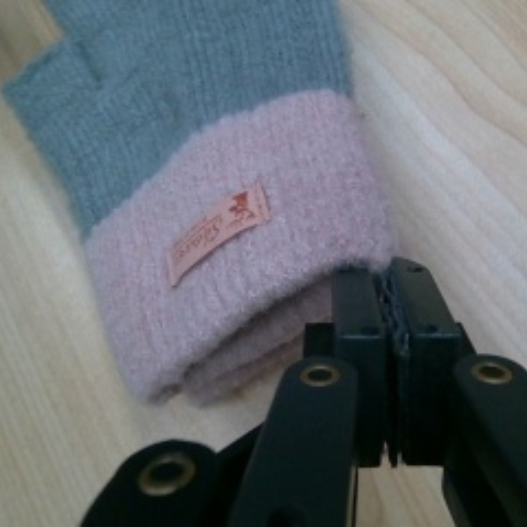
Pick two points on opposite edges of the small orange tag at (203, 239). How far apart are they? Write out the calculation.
Physical size ≈ 3.4 cm
Opposite edges: (169, 264), (264, 197)
Apparent size = √((264 − 169)² + (264 − 197)²) = 116 px
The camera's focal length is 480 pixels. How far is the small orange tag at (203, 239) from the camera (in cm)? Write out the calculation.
Depth = focal length × physical size ÷ apparent size = 480 × 3.4 ÷ 116 = 14.1 cm
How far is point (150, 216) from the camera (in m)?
0.151
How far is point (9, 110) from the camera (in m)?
0.184
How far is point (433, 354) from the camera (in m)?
0.076
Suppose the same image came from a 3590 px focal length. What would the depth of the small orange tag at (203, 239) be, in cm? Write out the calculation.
Depth = focal length × physical size ÷ apparent size = 3590 × 3.4 ÷ 116 = 105.2 cm
